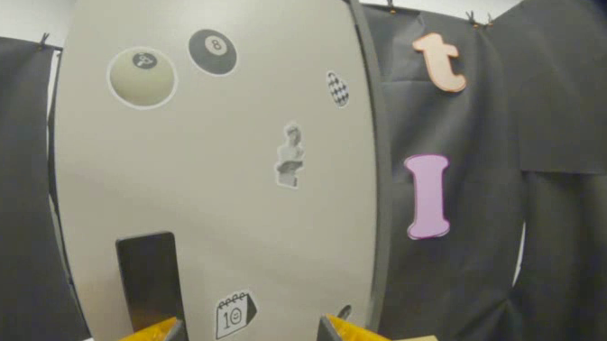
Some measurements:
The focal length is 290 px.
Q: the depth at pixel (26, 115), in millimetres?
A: 672
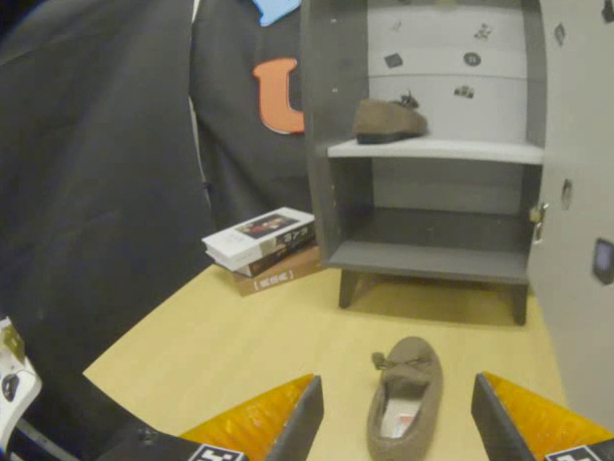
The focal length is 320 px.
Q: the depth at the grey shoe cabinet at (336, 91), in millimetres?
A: 527
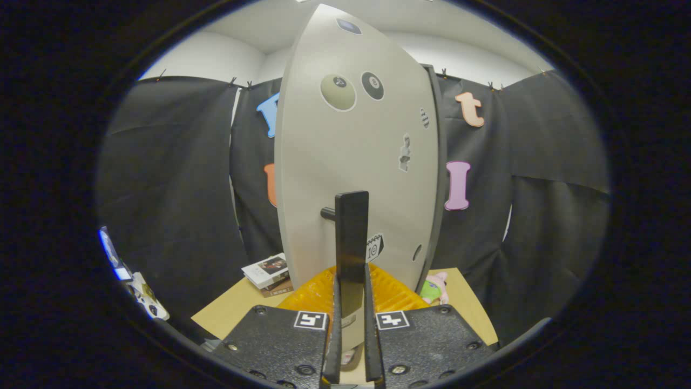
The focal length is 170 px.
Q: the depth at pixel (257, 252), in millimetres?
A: 1016
